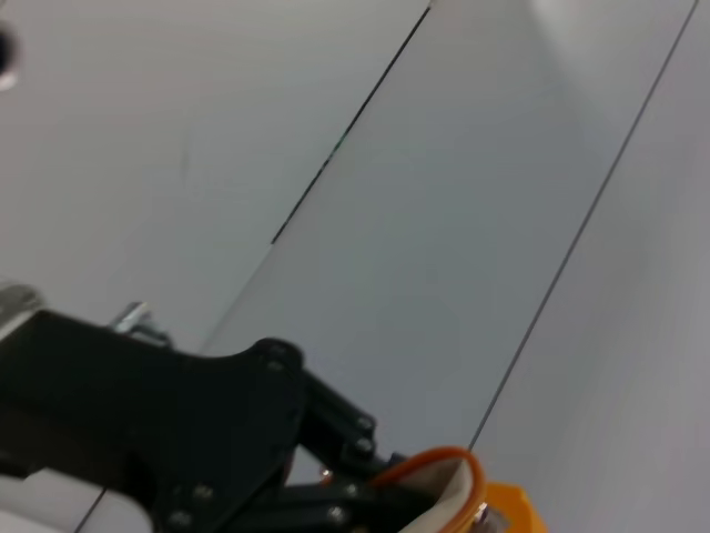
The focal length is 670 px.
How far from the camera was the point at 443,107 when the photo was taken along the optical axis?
0.834 m

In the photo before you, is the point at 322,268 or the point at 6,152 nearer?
the point at 6,152

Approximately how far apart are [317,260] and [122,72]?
296 millimetres

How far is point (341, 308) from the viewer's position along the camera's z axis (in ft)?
2.476

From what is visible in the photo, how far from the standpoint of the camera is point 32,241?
2.248 ft

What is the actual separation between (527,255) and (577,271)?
52 mm

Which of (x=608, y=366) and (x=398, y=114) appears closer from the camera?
(x=608, y=366)

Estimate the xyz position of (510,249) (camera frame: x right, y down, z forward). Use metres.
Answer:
(0.154, -0.020, 0.699)

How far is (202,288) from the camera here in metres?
0.825

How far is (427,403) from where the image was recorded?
65.4 centimetres

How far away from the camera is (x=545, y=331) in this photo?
2.113 feet

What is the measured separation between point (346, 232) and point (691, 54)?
16.80 inches

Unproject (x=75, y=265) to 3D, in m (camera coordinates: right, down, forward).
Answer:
(-0.304, -0.002, 0.719)

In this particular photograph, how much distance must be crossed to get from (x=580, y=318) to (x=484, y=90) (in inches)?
12.86

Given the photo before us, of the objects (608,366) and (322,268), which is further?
(322,268)

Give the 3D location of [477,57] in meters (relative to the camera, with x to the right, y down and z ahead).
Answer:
(0.145, -0.266, 0.851)

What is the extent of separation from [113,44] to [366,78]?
34.2 centimetres

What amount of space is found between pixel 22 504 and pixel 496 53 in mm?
757

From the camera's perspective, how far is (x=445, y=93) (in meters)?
0.843

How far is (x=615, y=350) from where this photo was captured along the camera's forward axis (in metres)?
0.608

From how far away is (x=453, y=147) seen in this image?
79.7cm
